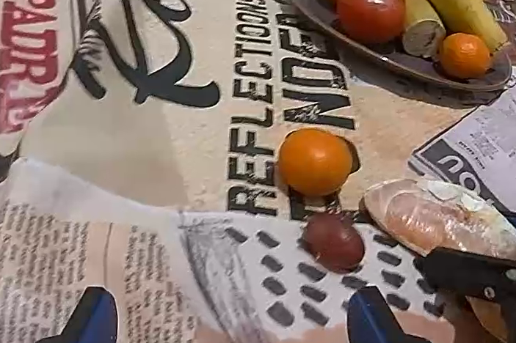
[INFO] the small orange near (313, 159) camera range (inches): 7.8
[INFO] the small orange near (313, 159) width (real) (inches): 1.3
